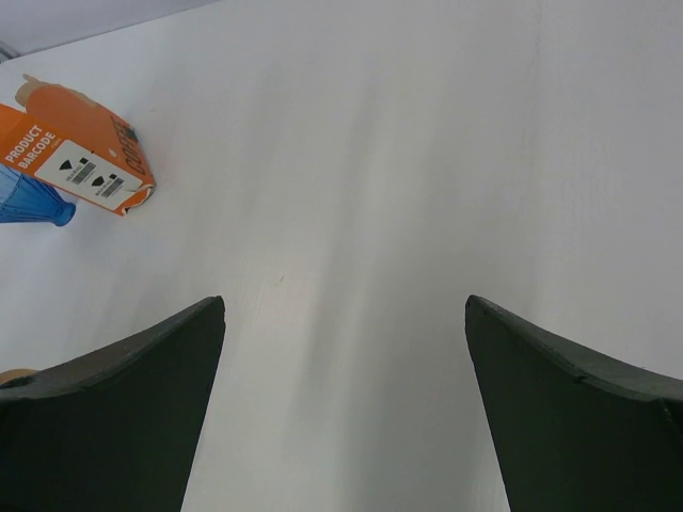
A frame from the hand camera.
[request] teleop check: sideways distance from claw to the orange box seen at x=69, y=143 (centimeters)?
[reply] I'd say 24.5 cm to the left.
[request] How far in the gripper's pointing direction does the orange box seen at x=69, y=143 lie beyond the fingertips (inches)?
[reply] I'd say 9.1 in.
